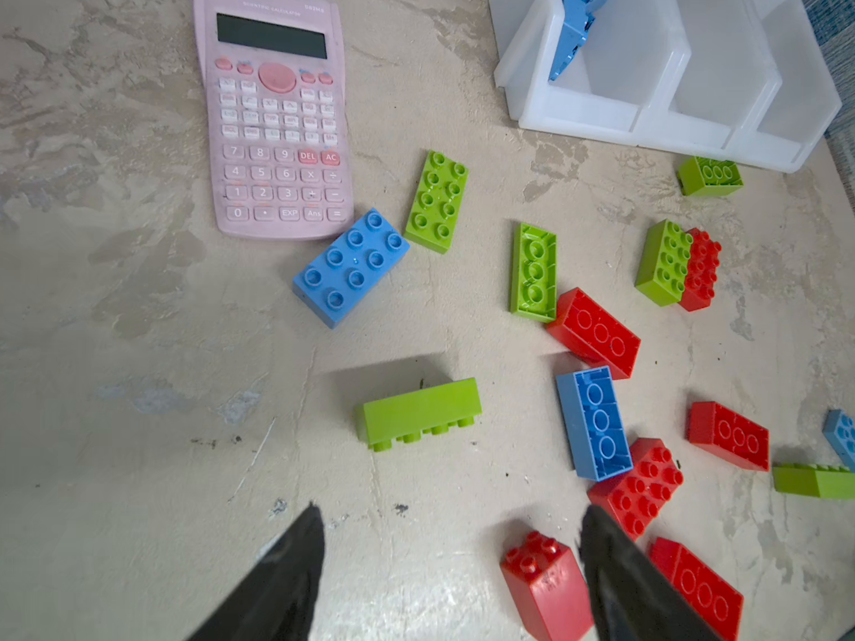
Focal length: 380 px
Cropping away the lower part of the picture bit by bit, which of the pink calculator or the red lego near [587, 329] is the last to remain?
the pink calculator
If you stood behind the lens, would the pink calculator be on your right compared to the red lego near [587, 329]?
no
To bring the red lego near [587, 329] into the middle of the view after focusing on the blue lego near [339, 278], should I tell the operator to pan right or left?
right
